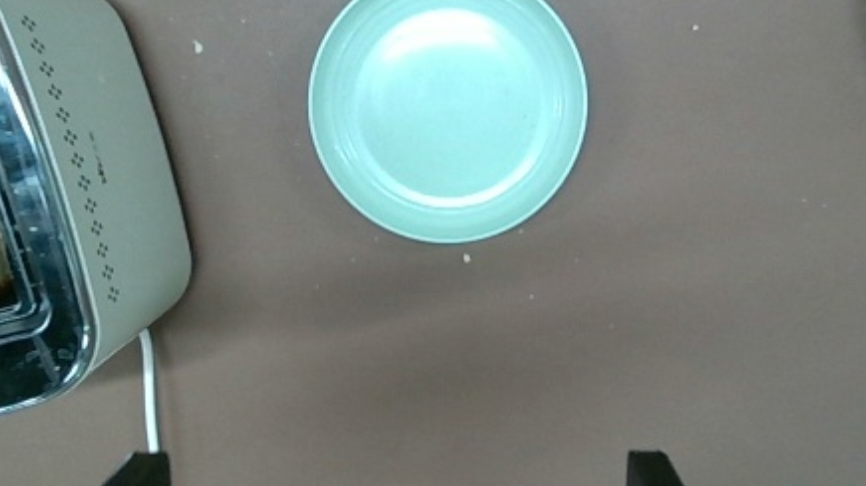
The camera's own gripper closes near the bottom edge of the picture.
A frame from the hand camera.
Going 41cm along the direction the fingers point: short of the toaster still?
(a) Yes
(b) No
(b) No
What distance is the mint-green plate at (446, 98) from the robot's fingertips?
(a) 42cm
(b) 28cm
(a) 42cm
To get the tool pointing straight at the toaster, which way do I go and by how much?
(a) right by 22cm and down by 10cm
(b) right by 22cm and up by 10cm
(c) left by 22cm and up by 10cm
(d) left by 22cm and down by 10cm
(c) left by 22cm and up by 10cm
